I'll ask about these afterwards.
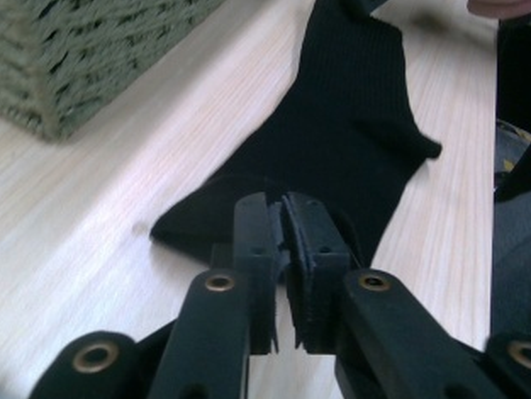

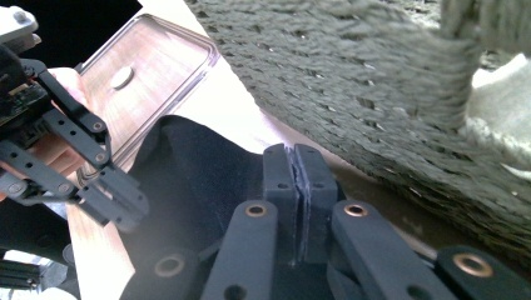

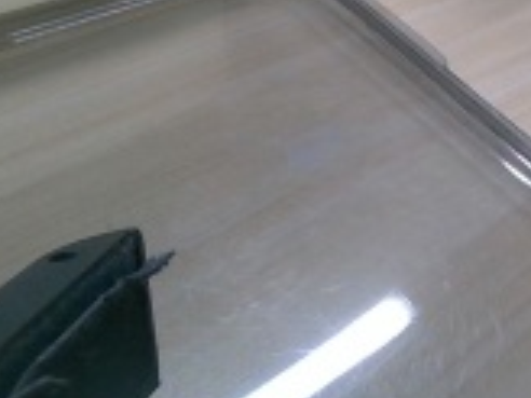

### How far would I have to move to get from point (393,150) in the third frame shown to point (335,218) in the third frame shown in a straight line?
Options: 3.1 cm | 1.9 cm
3.1 cm

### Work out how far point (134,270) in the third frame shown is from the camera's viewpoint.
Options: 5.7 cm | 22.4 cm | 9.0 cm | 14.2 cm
9.0 cm

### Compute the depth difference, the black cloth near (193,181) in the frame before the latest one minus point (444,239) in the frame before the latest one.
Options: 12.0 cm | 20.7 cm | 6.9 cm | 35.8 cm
6.9 cm

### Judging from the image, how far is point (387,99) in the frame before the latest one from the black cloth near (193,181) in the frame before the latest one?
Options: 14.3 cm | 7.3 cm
14.3 cm

